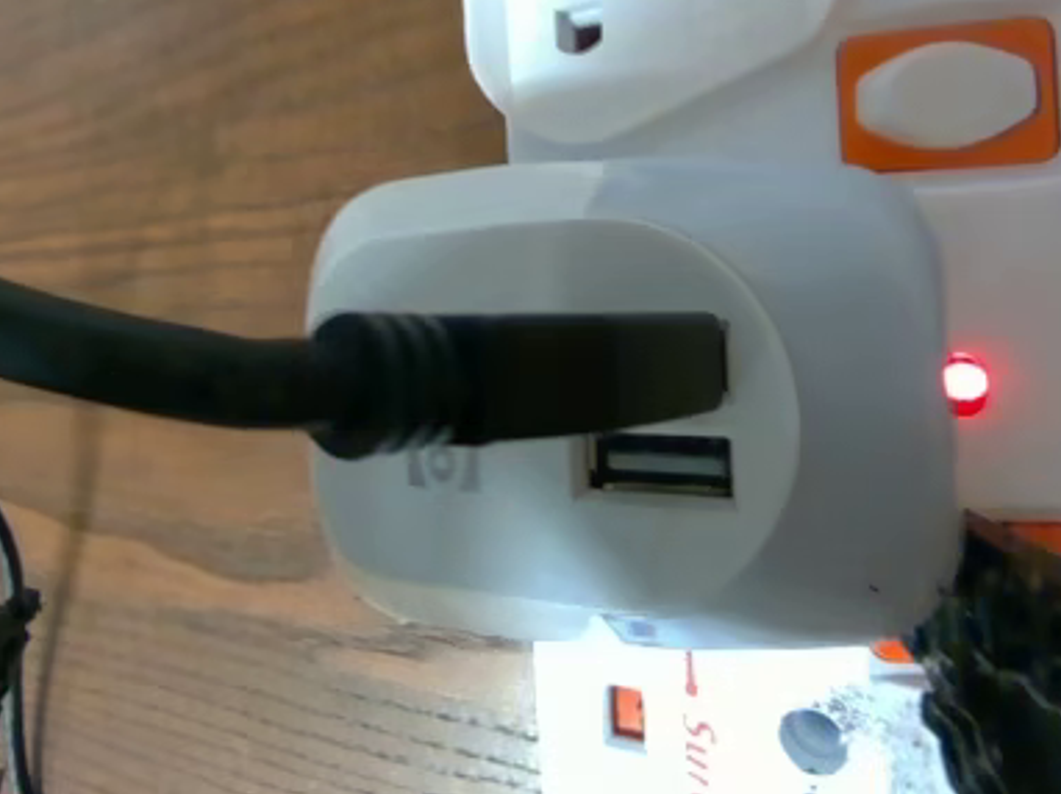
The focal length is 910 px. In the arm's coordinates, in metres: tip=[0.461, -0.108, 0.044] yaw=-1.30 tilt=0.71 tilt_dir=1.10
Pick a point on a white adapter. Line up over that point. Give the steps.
White adapter: at (748, 523)
Going straight down, the gripper lands at: (415, 622)
Error right in the image ≈ 0.034 m
Error up in the image ≈ 0.014 m
Image right, in the arm's axes = (cos(yaw), sin(yaw)) = (cos(-1.30), sin(-1.30)) = (0.267, -0.964)
Image up, in the arm's axes = (-sin(yaw), cos(yaw)) = (0.964, 0.267)
Move = error right × image right + error up × image up = 0.034 × (0.267, -0.964) + 0.014 × (0.964, 0.267) = (0.023, -0.029) m
Goal = tip + move = (0.461, -0.108) + (0.023, -0.029) = (0.484, -0.137) m
Length of the move = √(0.023² + (-0.029)²) = 0.037 m
Lined up before moving (within 0.02 m)? 0.037 ≥ 0.02, so no
